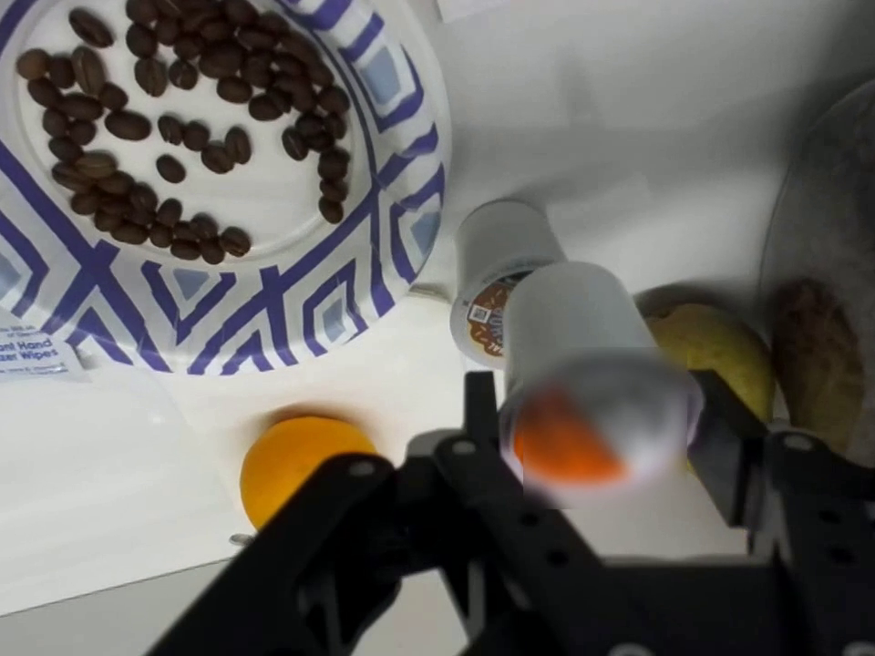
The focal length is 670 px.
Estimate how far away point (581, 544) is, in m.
0.092
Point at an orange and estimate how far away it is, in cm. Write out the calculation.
Pixel: (303, 440)
Endpoints: (241, 493), (347, 423)
Apparent size = √((347 − 241)² + (493 − 423)²) = 127 px
Real size ≈ 5.3 cm
Distance = focal length × real size ÷ apparent size = 670 × 5.3 ÷ 127 = 28.0 cm
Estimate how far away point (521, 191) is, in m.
0.243
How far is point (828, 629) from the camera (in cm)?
7.3
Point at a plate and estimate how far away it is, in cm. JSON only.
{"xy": [258, 312], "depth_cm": 24.0}
